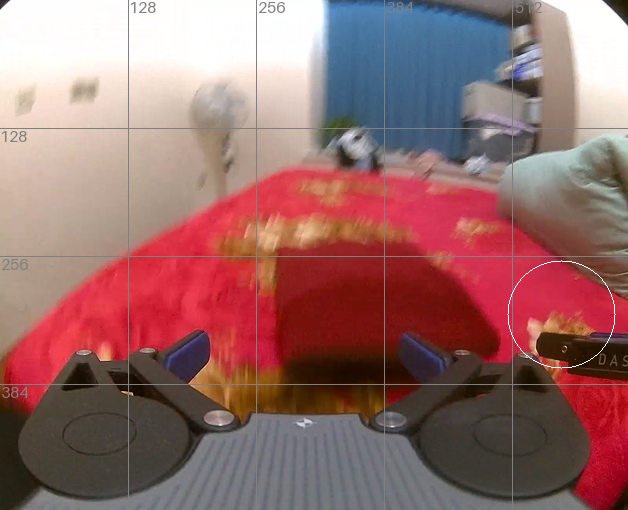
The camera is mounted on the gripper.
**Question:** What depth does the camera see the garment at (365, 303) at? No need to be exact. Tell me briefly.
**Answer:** I'd say 33 cm.

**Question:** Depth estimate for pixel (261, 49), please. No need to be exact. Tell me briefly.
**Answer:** Pixel (261, 49) sits about 182 cm away.

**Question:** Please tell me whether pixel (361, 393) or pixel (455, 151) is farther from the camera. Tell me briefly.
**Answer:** Pixel (455, 151) lies farther out.

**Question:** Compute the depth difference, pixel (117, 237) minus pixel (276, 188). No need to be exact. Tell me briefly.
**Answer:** Pixel (117, 237) is 19 cm farther back.

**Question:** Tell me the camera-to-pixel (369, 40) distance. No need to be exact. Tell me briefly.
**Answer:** It's about 215 cm away.

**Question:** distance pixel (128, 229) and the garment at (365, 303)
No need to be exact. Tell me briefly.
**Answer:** My estimate is 165 cm.

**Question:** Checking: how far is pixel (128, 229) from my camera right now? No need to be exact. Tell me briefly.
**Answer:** 151 cm from the camera.

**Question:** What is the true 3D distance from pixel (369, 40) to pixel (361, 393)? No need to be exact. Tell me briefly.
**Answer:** Around 297 cm, point to point.

